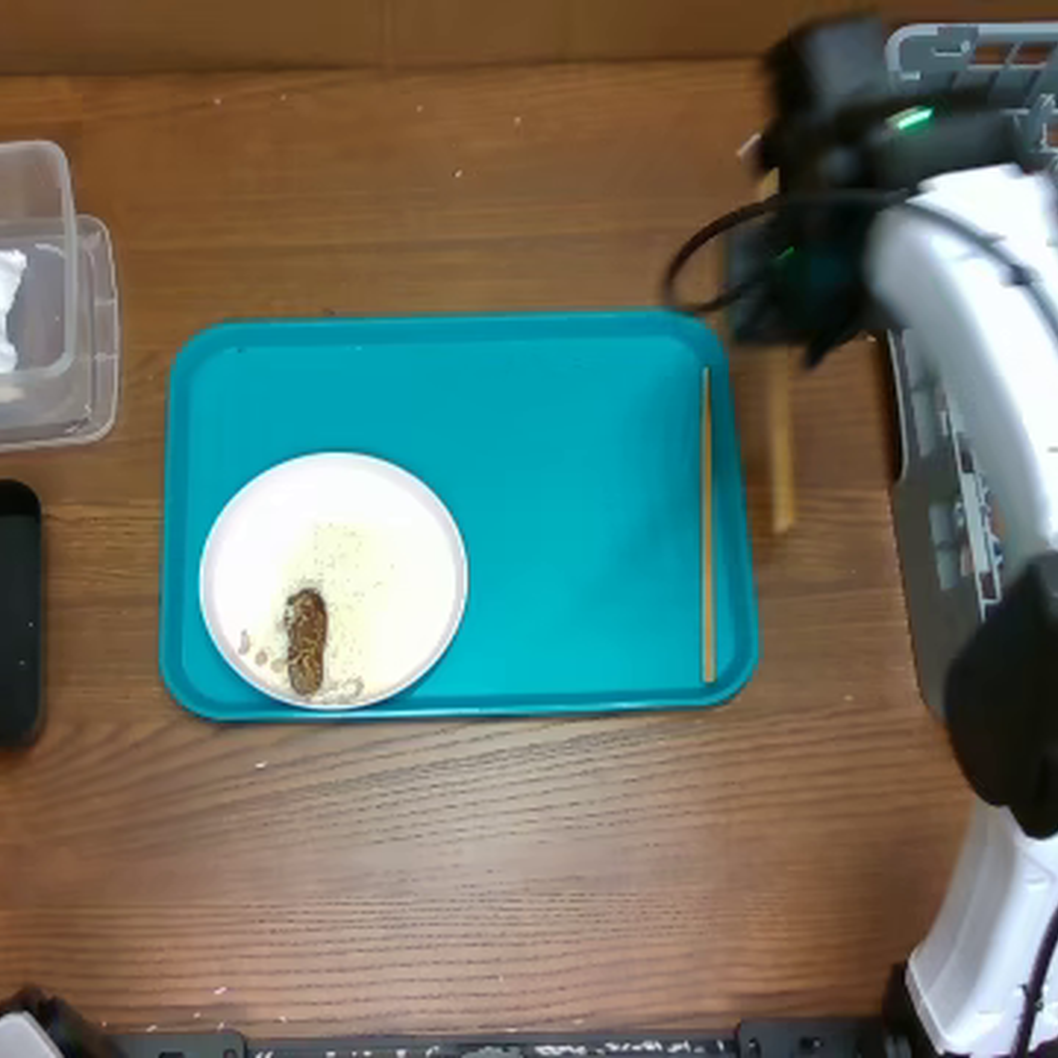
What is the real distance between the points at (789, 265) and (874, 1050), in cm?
42.2
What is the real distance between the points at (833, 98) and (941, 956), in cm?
42.0
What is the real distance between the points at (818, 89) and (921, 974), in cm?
44.4
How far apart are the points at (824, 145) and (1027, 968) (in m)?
0.382
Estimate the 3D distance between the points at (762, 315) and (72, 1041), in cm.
54.1
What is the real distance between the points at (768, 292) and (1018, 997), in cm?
38.4
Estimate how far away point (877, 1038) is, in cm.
71.1
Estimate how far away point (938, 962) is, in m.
0.661
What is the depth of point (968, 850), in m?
0.608
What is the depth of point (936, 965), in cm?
66.4
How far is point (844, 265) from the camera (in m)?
0.661
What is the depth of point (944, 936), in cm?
65.2
